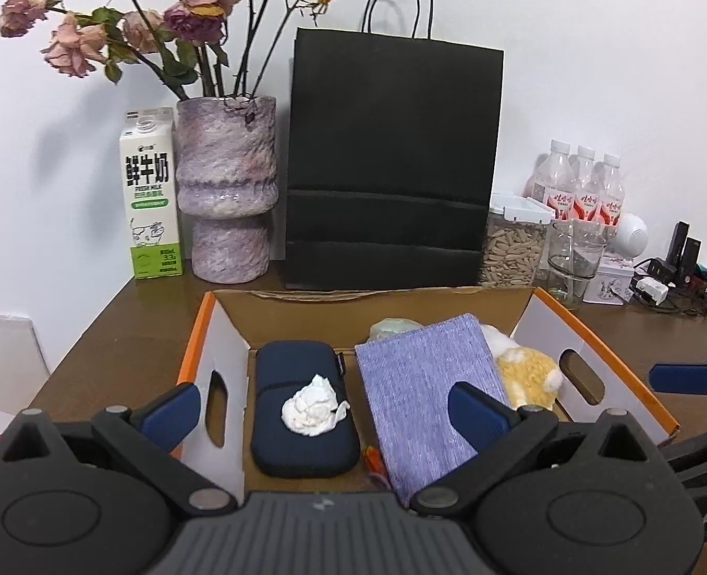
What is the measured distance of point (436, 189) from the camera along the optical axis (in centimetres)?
46.3

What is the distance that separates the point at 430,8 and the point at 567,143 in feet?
1.015

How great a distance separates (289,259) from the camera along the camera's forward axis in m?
0.485

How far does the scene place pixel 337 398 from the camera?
27.5cm

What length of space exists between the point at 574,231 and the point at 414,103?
12.31 inches

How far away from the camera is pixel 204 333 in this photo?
0.893 feet

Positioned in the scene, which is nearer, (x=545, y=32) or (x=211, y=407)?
(x=211, y=407)

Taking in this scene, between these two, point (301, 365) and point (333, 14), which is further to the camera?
point (333, 14)

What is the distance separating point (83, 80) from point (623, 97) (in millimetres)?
923

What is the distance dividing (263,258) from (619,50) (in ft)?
2.347

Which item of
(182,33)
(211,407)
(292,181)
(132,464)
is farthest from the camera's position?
(292,181)

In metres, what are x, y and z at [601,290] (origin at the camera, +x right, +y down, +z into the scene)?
(0.391, 0.005, 0.522)

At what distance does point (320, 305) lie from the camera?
1.150 feet

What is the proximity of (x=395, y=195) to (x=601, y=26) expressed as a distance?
512mm

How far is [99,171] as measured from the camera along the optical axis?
1.694 ft

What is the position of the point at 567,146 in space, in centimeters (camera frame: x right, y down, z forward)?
(33.7, -21.7, 51.4)

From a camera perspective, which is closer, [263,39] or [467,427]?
[467,427]

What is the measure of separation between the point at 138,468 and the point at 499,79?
49.0 centimetres

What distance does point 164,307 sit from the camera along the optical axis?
43.4cm

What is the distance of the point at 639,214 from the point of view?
2.024 ft

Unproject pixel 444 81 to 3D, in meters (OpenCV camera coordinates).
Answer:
(0.111, -0.241, 0.405)

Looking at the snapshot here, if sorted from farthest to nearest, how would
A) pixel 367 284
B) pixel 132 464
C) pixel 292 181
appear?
pixel 367 284, pixel 292 181, pixel 132 464

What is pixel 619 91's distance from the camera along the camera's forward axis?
1.670ft
